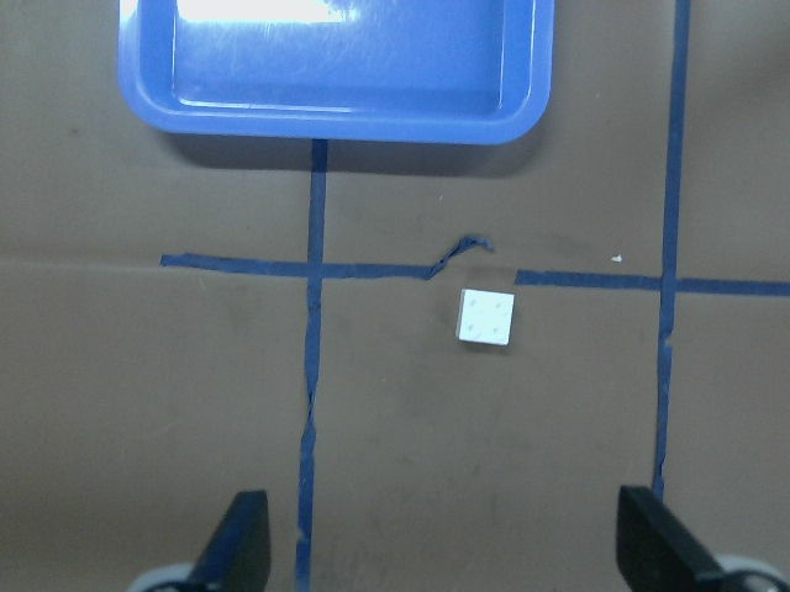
left-right and up-down from the gripper's centerline to the blue tray at (401, 70) - left 1 centimetre and up 19 centimetres
jaw tips to the blue tray at (401, 70) forward along the gripper's pointing direction - 23 centimetres
